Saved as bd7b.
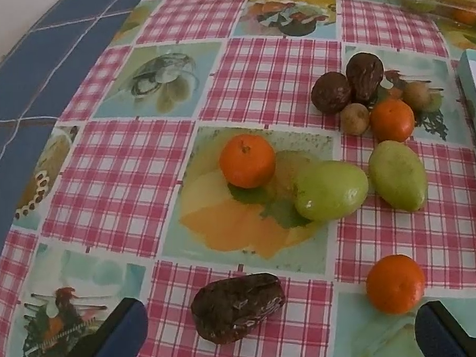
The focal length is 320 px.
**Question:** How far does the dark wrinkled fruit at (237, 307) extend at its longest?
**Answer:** I'd say 55 millimeters.

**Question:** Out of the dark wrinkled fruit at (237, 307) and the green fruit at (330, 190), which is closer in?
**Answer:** That's the dark wrinkled fruit.

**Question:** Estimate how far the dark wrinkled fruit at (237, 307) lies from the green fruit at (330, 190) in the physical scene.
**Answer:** Somewhere around 88 millimeters.

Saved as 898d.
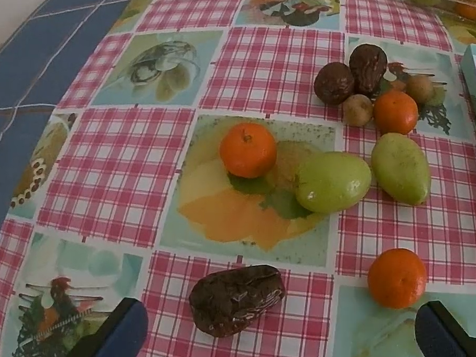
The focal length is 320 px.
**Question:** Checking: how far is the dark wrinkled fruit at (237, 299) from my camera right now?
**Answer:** Close to 166 millimeters.

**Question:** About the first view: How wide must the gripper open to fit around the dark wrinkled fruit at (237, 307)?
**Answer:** Somewhere near 34 millimeters.

